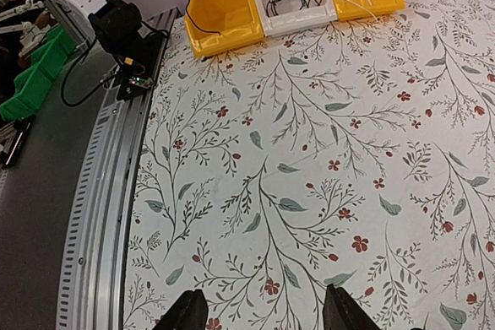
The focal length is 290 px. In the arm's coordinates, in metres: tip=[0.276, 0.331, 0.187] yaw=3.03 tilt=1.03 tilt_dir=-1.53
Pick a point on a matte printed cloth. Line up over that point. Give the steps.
Matte printed cloth: at (346, 154)
Going straight down, the gripper lands at: (311, 311)
Error right in the picture: about 0.054 m
Error up in the picture: about 0.164 m
Picture right, in the arm's axes = (cos(yaw), sin(yaw)) = (cos(3.03), sin(3.03)) = (-0.994, 0.111)
Picture up, in the arm's axes = (-sin(yaw), cos(yaw)) = (-0.111, -0.994)
Move = error right * picture right + error up * picture up = 0.054 * (-0.994, 0.111) + 0.164 * (-0.111, -0.994) = (-0.072, -0.157) m
Target = tip + move = (0.276, 0.331) + (-0.072, -0.157) = (0.204, 0.174) m
Distance to move = sqrt((-0.072)^2 + (-0.157)^2) = 0.173 m
Lined up already (within 0.02 m)? 0.173 >= 0.02, so no
